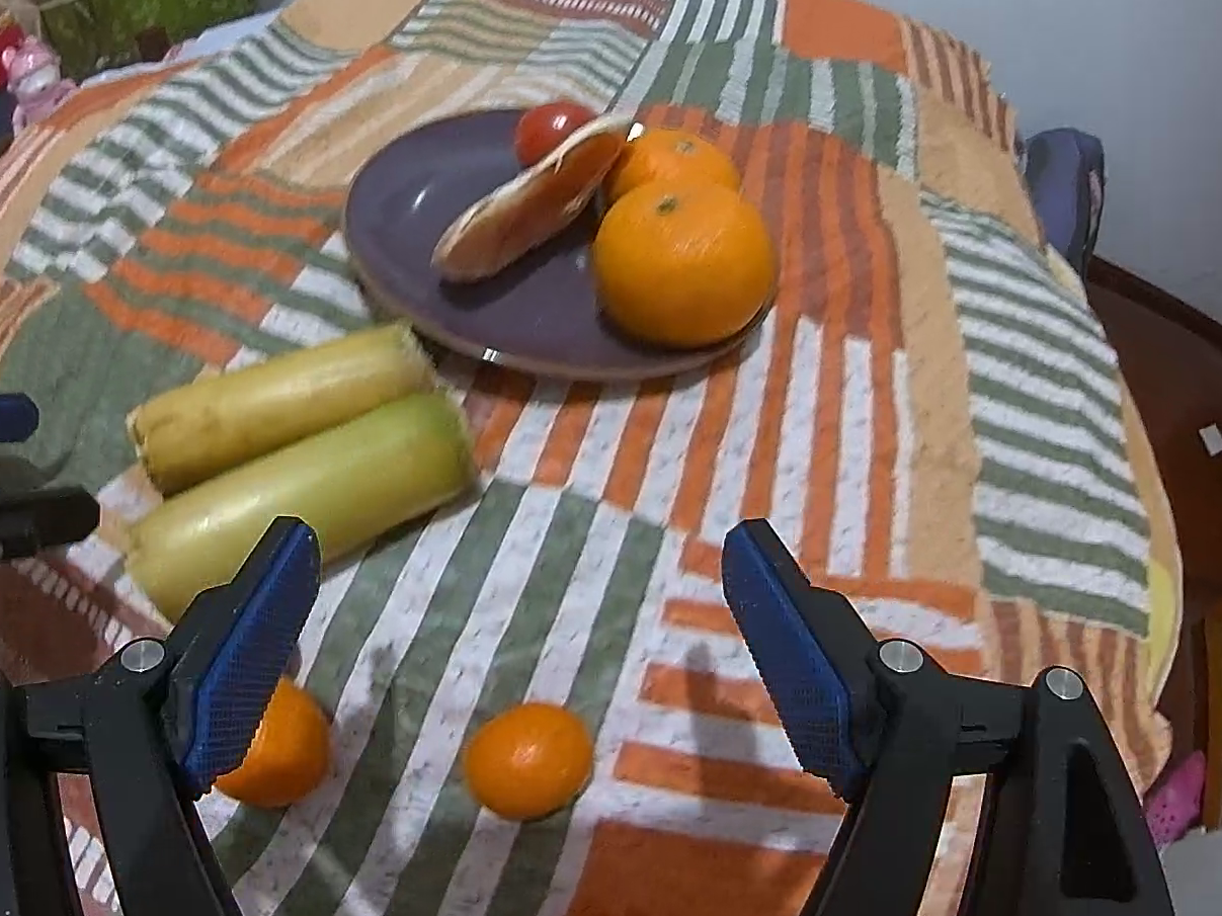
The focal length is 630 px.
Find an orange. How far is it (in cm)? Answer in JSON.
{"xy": [684, 264], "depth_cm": 20.4}
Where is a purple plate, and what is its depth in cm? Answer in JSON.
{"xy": [533, 319], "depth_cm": 24.6}
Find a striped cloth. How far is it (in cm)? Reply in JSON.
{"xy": [926, 415], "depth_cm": 21.8}
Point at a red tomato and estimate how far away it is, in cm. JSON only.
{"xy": [544, 128], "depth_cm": 27.9}
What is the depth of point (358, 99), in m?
0.370
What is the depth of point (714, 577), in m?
0.186
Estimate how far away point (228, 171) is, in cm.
31.9
